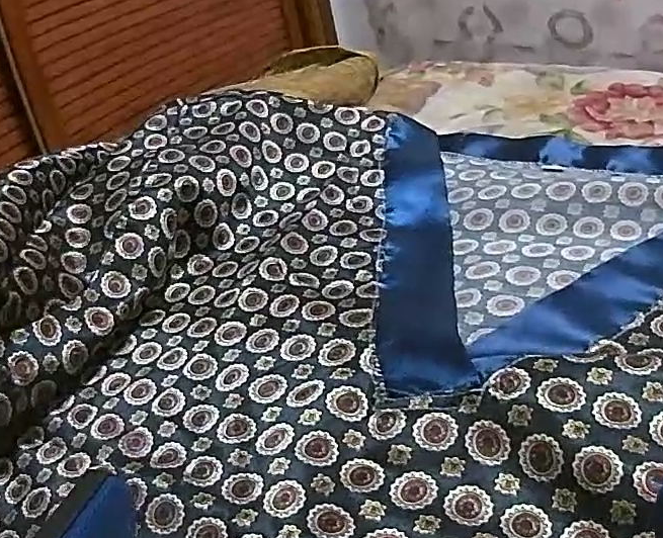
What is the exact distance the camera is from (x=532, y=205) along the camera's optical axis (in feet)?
1.122

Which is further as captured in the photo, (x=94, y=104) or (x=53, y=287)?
(x=94, y=104)

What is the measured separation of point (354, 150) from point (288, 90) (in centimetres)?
10.9

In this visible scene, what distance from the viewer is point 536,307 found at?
27.1cm

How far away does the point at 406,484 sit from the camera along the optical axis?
8.06 inches

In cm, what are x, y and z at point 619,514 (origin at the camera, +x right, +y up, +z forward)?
(8.6, -7.3, 16.7)

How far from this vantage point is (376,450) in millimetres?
221

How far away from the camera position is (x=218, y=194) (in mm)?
381

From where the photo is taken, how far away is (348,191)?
0.386 m

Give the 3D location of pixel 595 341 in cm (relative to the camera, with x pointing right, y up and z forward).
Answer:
(10.9, -2.9, 24.7)

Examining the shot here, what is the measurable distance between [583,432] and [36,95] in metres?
0.944

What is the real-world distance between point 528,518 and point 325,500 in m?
0.068

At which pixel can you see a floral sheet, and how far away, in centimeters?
[654,107], 116.1 centimeters

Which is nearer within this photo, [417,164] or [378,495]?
[378,495]

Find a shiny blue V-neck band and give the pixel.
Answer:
[416,259]

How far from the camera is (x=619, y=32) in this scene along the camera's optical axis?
185.4 centimetres

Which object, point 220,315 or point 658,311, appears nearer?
point 658,311

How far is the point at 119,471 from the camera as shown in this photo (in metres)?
0.238

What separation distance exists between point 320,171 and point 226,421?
0.643ft
